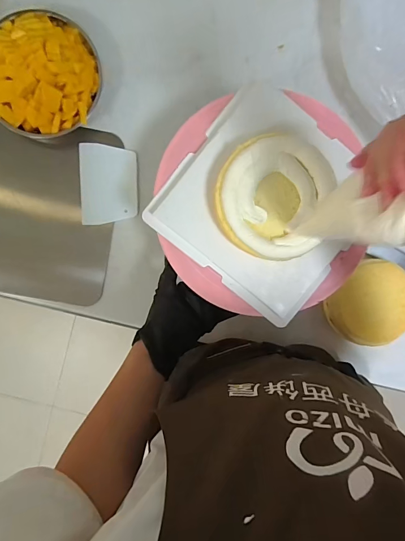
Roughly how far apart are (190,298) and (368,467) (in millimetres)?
302

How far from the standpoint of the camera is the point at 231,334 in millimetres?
612

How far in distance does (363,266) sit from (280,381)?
27.4cm

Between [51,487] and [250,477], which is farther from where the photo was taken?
[51,487]

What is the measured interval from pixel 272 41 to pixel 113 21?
0.265 m

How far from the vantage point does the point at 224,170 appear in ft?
1.302

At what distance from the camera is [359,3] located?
49.8 centimetres

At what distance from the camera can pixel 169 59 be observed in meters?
0.578

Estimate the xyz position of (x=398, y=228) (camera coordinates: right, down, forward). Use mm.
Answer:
(133, -29, 229)

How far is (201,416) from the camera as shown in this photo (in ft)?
1.012

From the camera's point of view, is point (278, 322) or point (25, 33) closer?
point (278, 322)

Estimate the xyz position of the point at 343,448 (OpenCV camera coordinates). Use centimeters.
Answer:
(11.1, 14.0, 26.5)

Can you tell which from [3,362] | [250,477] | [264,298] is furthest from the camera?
[3,362]

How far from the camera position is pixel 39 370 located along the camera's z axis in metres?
1.496

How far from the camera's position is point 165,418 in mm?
310

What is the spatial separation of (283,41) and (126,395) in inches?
23.92

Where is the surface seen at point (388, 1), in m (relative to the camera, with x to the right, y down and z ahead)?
(0.286, -0.411, 0.524)

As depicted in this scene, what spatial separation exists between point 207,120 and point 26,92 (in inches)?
11.33

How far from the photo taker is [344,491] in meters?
0.231

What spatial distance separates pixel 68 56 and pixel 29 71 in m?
0.061

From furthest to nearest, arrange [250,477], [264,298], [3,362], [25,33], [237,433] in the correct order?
1. [3,362]
2. [25,33]
3. [264,298]
4. [237,433]
5. [250,477]

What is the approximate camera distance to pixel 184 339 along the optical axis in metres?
0.490

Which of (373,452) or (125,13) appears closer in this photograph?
(373,452)
